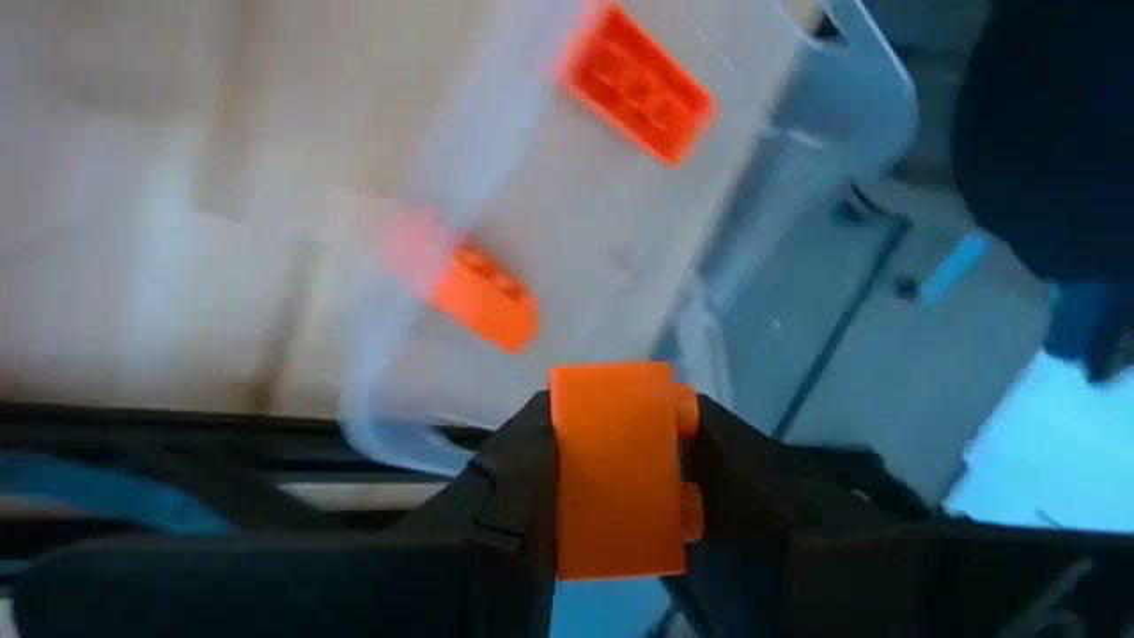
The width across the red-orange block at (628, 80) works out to 3.3 centimeters.
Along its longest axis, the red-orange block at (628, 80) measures 6.1 centimeters.
